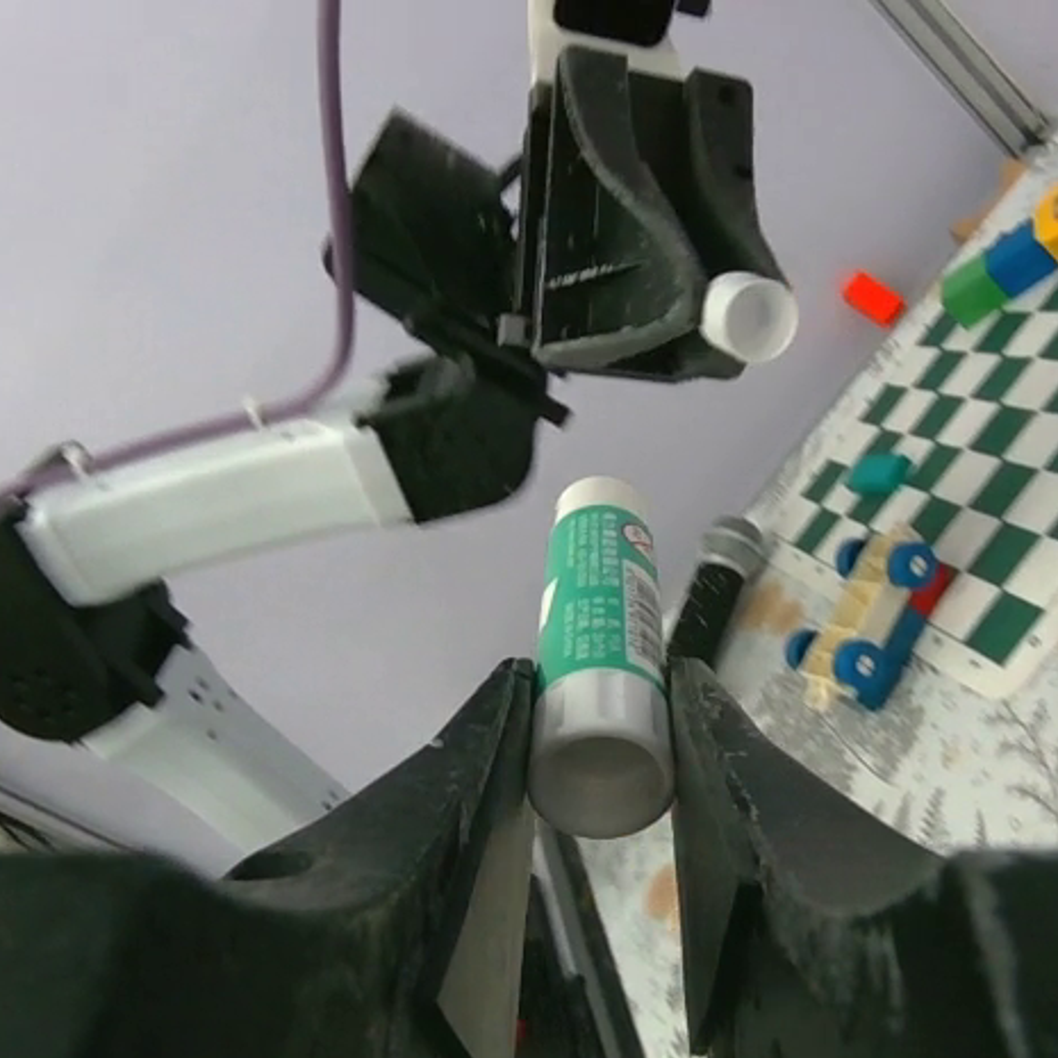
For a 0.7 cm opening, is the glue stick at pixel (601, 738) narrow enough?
no
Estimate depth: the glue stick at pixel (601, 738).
About 12.3 cm from the camera.
